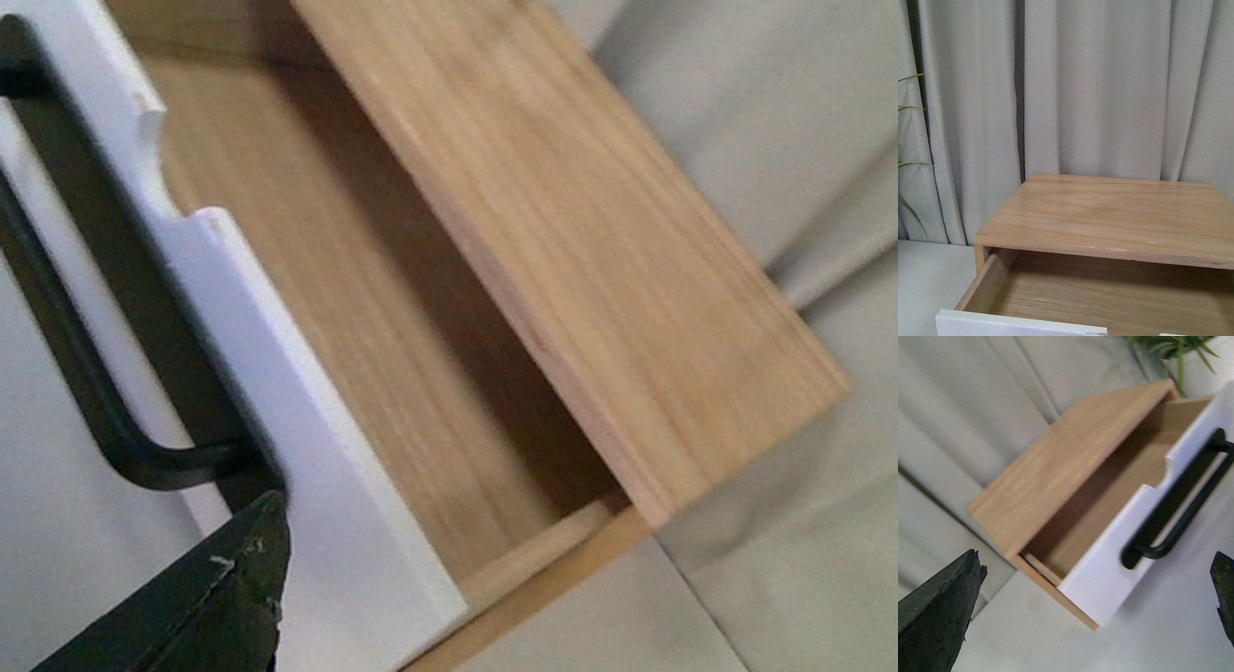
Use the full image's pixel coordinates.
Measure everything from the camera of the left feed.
[request] For alignment with the handle at (43, 271), is a left correction of the hand required?
[reply] yes
[request] How far forward, along the gripper's axis, is the handle at (43, 271) from the tips of the jaws? (in inches) Tell me briefly.
[reply] Looks like 5.1 inches.
